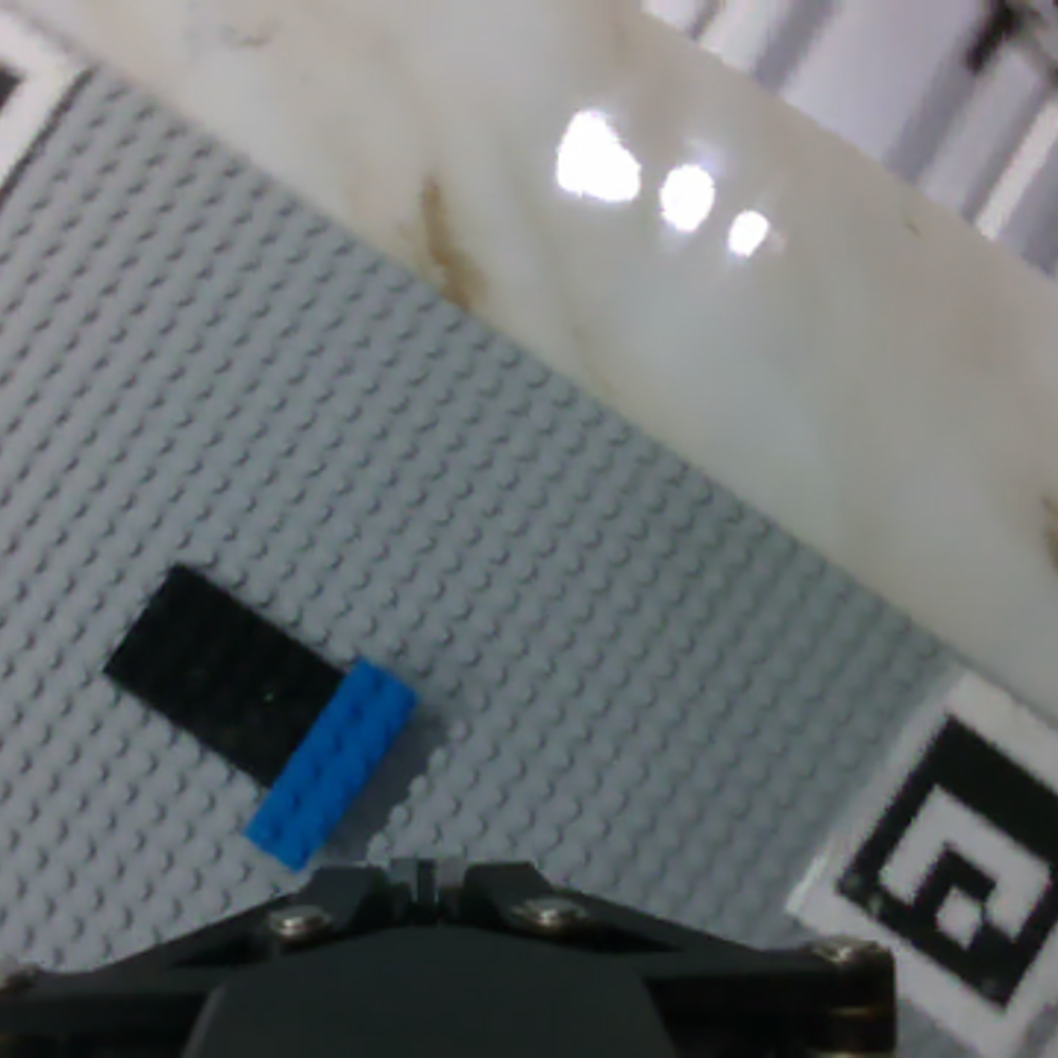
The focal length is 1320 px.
> The blue brick at (x=333, y=762) would end up on which side, left or right, if the picture were turned through 180°?
Right.
> If only the right half of the picture were kept, would the blue brick at (x=333, y=762) be cropped out?
Yes.
> Is the black brick at (x=216, y=674) less or more of a hazard to an arm working on the left side of the view than to one on the right?
More.
